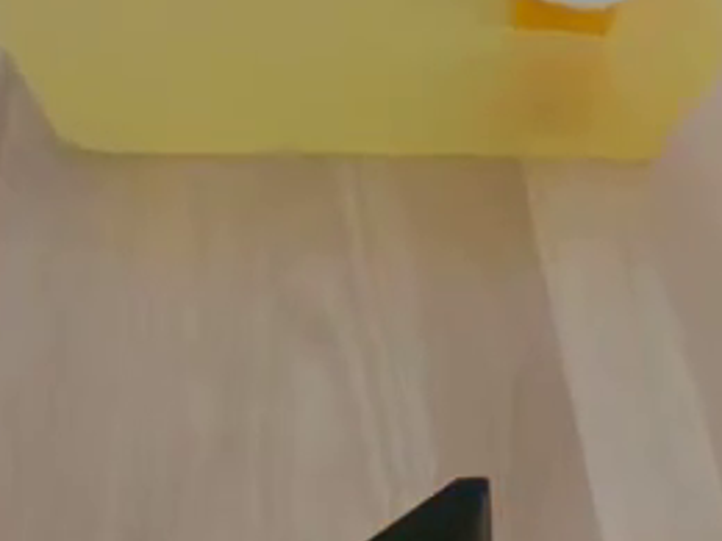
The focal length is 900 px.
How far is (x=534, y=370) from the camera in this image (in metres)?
0.30

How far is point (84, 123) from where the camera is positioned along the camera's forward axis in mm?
342

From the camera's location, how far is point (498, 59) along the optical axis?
0.32 m

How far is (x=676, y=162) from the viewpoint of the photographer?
1.213ft

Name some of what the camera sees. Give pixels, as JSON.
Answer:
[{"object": "yellow bin", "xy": [348, 20]}]

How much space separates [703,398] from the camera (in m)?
0.30

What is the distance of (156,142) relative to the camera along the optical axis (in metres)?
0.35

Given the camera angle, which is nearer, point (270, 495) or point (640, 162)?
point (270, 495)

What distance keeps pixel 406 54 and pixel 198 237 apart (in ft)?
0.31

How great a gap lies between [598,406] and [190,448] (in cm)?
13.0

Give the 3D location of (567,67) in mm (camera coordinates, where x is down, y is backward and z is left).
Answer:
(-72, -320, -74)

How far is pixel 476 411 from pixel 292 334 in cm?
6.6

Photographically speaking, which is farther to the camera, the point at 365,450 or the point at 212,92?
the point at 212,92

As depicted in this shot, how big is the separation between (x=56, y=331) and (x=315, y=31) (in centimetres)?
12.5

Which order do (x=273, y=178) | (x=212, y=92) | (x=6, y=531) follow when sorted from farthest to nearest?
(x=273, y=178) → (x=212, y=92) → (x=6, y=531)

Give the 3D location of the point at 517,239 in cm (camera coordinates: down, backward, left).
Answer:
(-1.2, -33.9, -5.9)

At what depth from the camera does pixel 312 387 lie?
0.30 metres

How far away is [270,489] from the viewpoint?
276 millimetres
